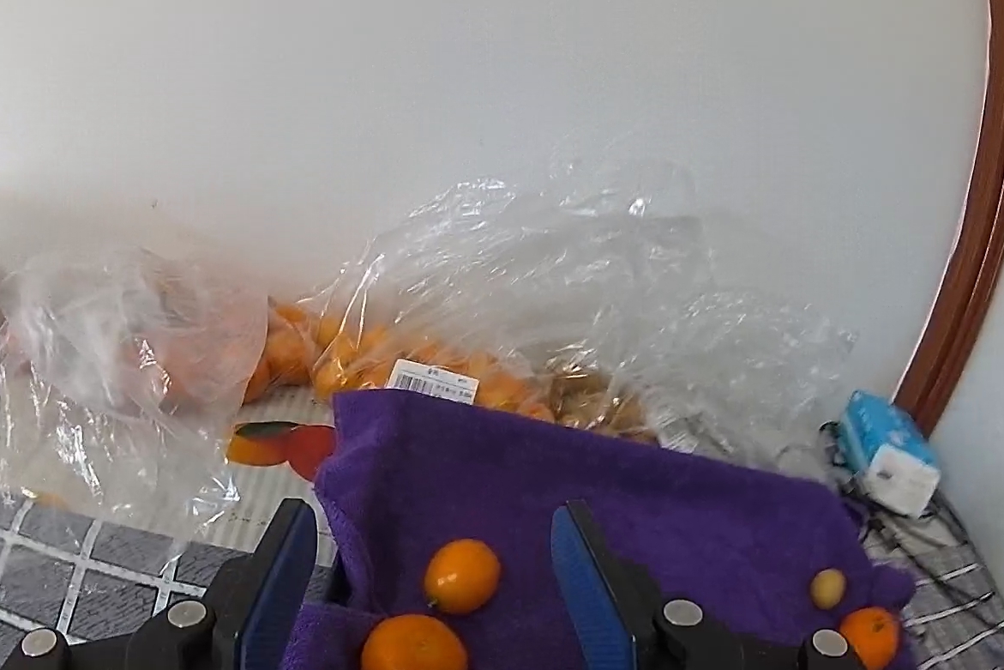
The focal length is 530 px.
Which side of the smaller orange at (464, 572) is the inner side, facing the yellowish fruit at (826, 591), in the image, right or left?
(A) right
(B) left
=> A
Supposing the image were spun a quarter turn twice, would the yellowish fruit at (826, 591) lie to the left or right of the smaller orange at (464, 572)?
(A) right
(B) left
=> B
